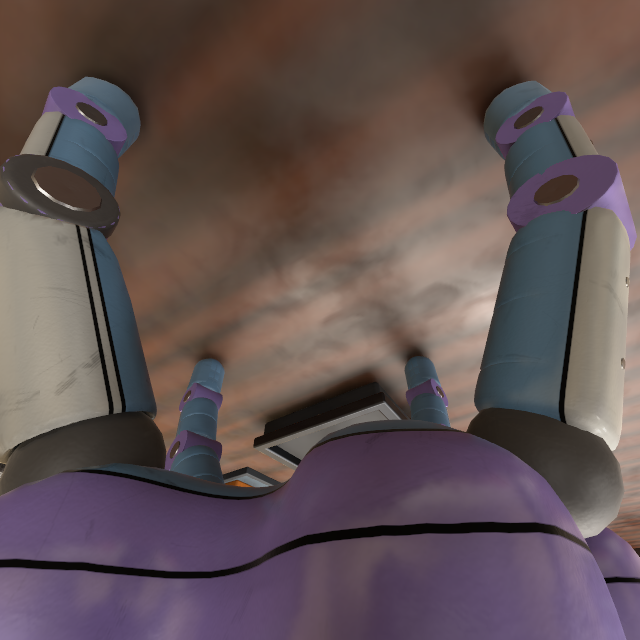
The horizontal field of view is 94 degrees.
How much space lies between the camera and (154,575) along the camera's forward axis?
3.7 centimetres

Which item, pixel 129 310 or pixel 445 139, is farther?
pixel 445 139

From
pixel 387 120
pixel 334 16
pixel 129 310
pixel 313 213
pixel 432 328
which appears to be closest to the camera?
pixel 129 310

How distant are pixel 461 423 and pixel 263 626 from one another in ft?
1.026

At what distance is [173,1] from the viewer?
0.100 metres

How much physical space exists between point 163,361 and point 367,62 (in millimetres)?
217

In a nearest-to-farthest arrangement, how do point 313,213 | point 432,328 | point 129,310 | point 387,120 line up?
1. point 129,310
2. point 387,120
3. point 313,213
4. point 432,328

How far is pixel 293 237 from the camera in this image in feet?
0.519

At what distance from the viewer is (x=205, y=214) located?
0.149 meters

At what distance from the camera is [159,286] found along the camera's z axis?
178 mm

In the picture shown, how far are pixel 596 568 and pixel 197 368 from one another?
0.694ft

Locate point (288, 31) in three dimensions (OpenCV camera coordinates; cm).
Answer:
(-1.1, -10.2, 10.6)

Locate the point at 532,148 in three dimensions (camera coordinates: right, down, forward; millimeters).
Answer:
(60, -49, 84)

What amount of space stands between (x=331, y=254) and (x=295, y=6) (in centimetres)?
9.6

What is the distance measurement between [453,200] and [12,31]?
0.602 feet

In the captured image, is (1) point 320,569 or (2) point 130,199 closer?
(1) point 320,569

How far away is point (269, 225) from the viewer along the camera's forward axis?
0.504 feet

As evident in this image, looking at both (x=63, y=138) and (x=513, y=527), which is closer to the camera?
(x=513, y=527)

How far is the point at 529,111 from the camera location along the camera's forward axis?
3.74 inches

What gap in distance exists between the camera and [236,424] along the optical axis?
0.944 feet

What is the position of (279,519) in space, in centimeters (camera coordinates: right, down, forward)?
(-0.5, 2.2, 3.3)

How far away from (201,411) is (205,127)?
146 millimetres

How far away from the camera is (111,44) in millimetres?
107
